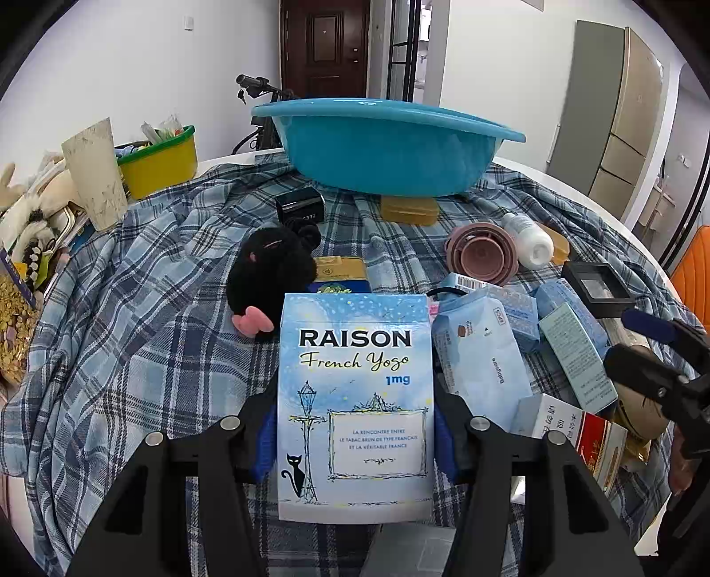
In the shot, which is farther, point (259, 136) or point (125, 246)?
point (259, 136)

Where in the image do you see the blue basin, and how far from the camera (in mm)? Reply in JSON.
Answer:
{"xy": [386, 147], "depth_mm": 208}

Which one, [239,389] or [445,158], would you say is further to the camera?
[445,158]

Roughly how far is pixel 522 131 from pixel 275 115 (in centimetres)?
186.5

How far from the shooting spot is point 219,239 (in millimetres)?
240

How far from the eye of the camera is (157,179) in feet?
1.053

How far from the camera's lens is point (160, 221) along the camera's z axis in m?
0.217

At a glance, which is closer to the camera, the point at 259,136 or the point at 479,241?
the point at 479,241

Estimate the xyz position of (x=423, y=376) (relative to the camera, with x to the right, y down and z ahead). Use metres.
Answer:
(0.024, 0.027, 0.091)

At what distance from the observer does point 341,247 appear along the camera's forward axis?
23.9 centimetres

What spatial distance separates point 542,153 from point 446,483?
84.58 inches

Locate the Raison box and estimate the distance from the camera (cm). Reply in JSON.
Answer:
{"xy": [355, 413], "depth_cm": 8.6}

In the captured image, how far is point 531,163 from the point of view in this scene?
4.826ft

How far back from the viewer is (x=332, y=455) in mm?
80

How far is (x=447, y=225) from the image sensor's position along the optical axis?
275 millimetres

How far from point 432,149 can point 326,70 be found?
404.3 centimetres

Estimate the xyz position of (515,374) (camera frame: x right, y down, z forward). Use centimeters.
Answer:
(9.0, 4.2, 13.0)

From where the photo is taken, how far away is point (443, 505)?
0.107 metres

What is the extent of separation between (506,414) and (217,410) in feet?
0.521
